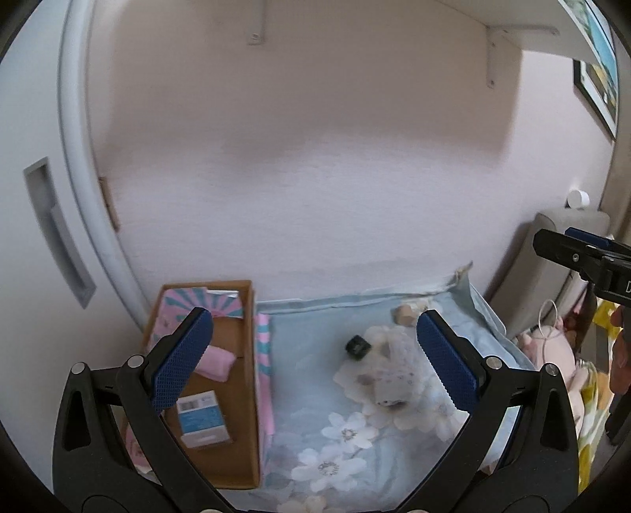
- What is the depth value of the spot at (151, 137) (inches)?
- The spot at (151, 137) sits about 10.0 inches away.
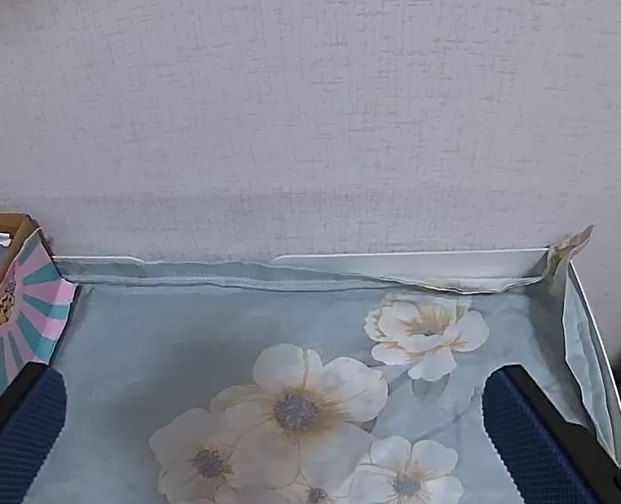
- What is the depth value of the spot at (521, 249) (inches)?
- The spot at (521, 249) sits about 16.8 inches away.
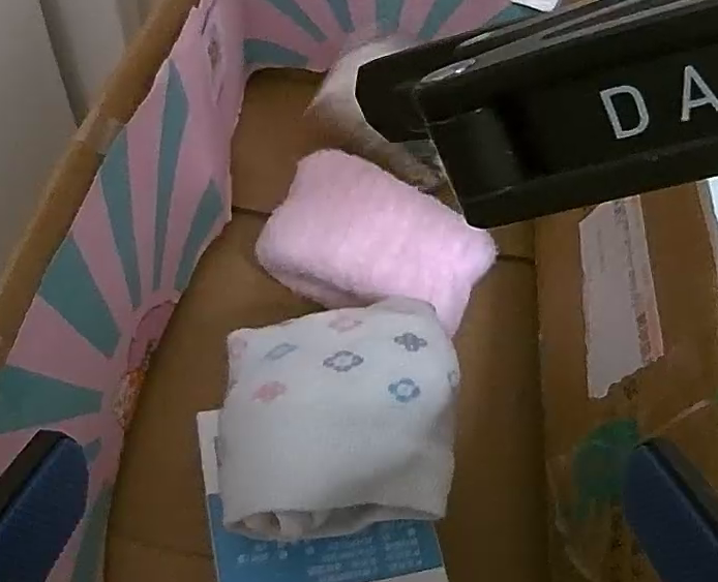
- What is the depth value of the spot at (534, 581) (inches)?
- The spot at (534, 581) sits about 8.1 inches away.
